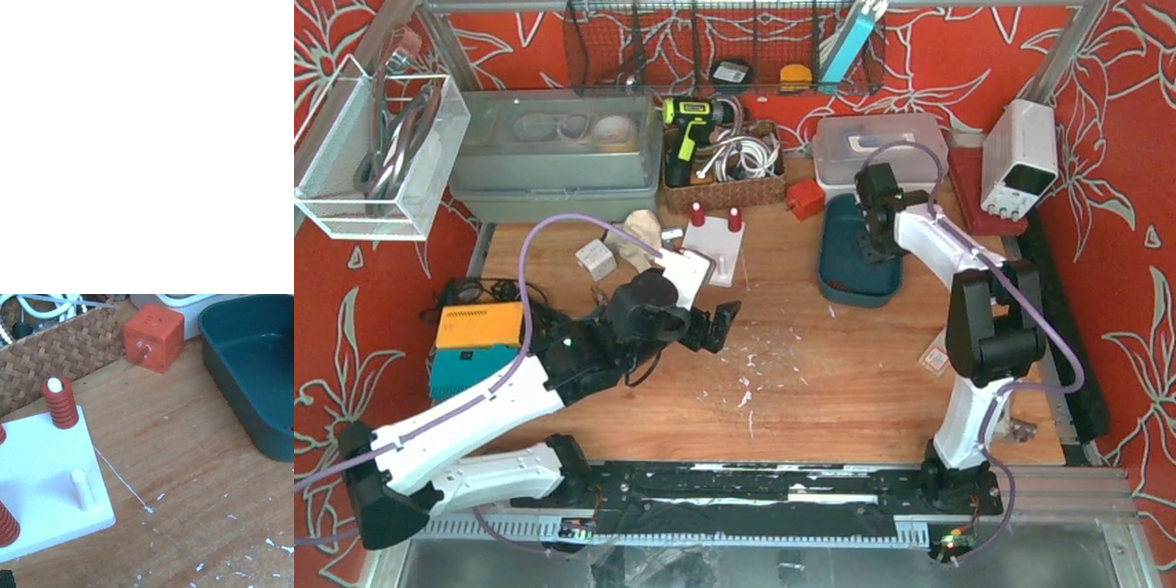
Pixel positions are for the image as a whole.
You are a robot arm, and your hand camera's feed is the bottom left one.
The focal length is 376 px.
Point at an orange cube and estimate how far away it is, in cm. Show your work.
Location: (154, 336)
Edge pixels: (142, 366), (165, 307)
Apparent span = √((165 - 142)² + (366 - 307)²) = 63 px
Real span ≈ 8.1 cm
Distance from the camera = focal length · real span / apparent span = 376 · 8.1 / 63 = 48.3 cm
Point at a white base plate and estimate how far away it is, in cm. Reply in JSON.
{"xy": [38, 475], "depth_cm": 38.4}
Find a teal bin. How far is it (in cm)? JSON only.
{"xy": [293, 375], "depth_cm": 50.9}
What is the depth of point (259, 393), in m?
0.486
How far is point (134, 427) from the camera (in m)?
0.448
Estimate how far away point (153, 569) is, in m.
0.347
